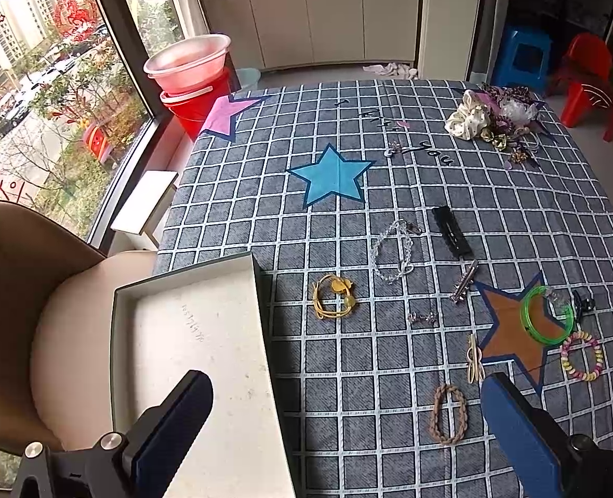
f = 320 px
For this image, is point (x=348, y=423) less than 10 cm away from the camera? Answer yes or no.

no

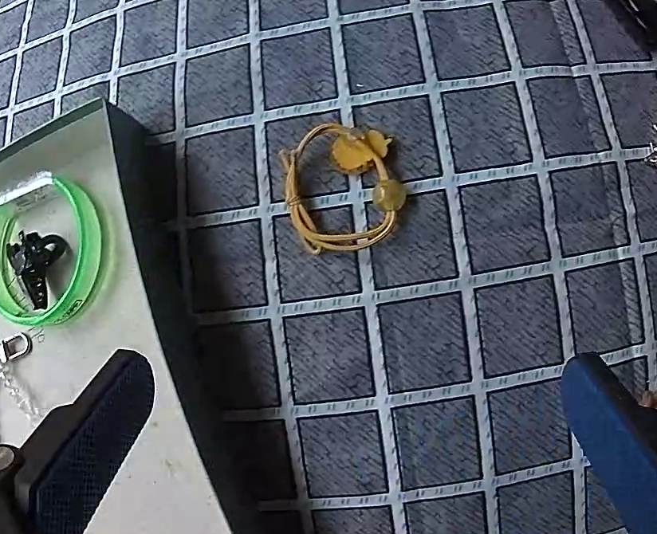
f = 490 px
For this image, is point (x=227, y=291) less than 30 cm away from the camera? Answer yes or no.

yes

